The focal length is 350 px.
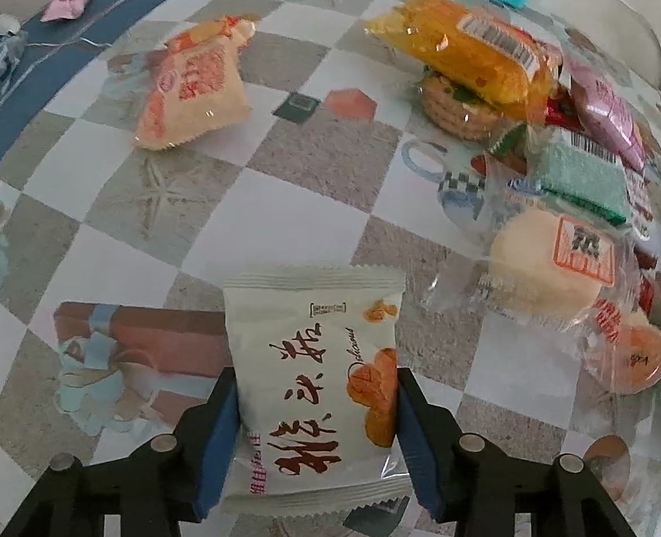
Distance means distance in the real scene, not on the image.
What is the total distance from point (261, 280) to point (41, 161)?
0.569ft

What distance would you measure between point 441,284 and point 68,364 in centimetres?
17.2

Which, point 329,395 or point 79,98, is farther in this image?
point 79,98

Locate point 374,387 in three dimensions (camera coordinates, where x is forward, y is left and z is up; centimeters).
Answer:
(10.4, -1.4, -3.6)

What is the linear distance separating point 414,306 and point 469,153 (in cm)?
10.1

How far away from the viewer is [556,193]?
6.07 inches

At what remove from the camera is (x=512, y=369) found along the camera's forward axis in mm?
140

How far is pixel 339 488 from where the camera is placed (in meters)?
0.097

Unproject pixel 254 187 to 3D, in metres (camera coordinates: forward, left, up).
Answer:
(0.161, 0.035, 0.039)

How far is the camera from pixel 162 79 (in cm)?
15.0

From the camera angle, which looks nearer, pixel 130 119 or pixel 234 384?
pixel 234 384

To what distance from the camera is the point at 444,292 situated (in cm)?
15.0

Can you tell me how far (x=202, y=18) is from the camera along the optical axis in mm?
221

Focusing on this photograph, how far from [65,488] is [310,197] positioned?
146 mm

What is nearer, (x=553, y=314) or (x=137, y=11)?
(x=553, y=314)

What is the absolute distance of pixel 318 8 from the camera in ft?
0.769

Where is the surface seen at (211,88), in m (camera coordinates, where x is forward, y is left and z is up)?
(0.145, 0.055, 0.086)

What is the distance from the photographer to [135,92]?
18.3 cm

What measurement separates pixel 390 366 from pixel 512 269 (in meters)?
0.064

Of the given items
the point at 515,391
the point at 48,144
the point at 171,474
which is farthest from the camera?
the point at 48,144

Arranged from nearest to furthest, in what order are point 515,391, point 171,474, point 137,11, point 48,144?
1. point 171,474
2. point 515,391
3. point 48,144
4. point 137,11

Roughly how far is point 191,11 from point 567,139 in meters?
0.299

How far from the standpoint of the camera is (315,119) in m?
0.181
